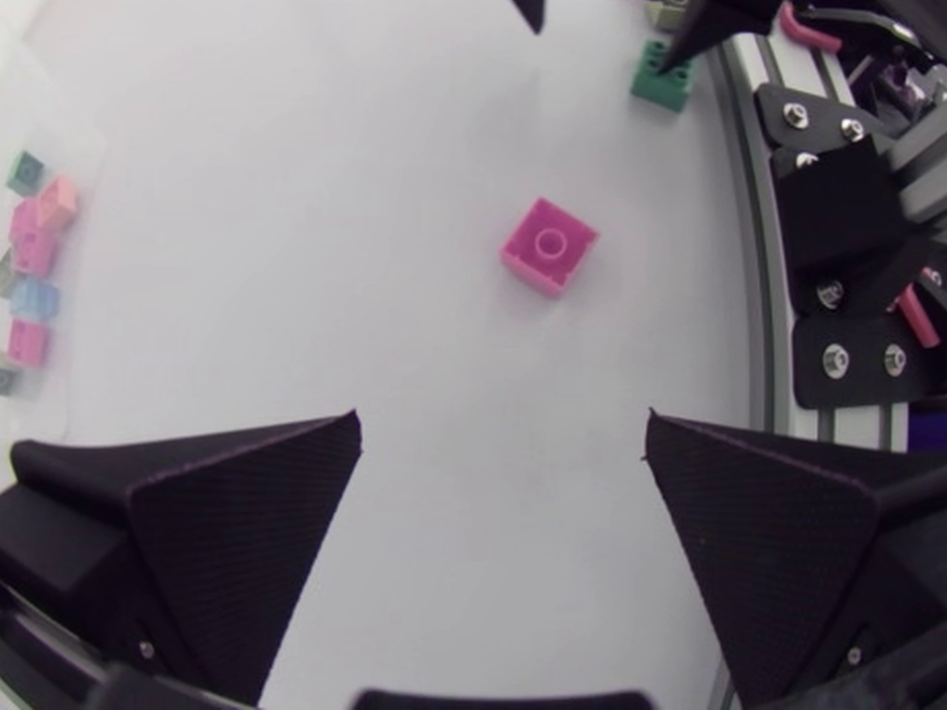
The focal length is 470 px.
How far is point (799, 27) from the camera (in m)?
0.195
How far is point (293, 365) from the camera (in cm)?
20.9
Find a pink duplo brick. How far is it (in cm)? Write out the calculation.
Location: (550, 243)
Edges: (525, 281), (569, 214)
Span in the image = sqrt((569 - 525)^2 + (281 - 214)^2) = 80 px
Actual span ≈ 3.5 cm
Depth = focal length * actual span / span in the image = 470 * 3.5 / 80 = 20.6 cm
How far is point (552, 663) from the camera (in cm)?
17.5
